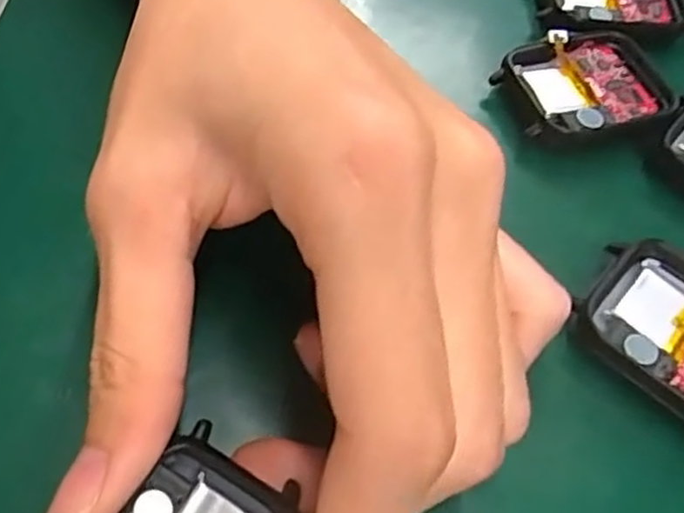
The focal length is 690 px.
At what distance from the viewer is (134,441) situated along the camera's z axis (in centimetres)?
12.7

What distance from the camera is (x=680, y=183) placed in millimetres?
207

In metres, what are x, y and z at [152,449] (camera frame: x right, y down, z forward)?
(-0.035, 0.035, 0.128)

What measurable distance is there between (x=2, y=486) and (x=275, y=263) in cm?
8.1

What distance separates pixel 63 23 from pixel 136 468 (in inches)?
6.91

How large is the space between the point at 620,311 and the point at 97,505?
0.422 ft

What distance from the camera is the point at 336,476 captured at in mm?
122

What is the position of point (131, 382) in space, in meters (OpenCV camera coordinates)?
(-0.040, 0.023, 0.130)

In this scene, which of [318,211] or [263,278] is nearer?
[318,211]

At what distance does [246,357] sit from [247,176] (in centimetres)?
7.5

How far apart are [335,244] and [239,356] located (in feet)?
0.285

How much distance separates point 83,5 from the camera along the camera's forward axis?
239mm

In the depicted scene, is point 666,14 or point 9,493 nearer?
point 9,493

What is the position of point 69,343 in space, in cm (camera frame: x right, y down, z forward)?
(-6.9, 2.2, 16.9)

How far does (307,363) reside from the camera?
0.164m

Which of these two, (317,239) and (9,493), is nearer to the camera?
(317,239)

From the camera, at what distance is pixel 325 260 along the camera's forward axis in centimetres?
11.7

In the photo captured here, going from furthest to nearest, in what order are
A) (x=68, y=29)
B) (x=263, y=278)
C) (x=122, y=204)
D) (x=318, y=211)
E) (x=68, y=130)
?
(x=68, y=29)
(x=68, y=130)
(x=263, y=278)
(x=122, y=204)
(x=318, y=211)

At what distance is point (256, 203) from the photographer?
5.27 inches

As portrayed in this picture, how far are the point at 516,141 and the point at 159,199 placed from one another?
117mm

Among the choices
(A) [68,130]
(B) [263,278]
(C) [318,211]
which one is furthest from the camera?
(A) [68,130]

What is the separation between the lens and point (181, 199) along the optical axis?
0.456 ft

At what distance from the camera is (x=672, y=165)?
209 mm
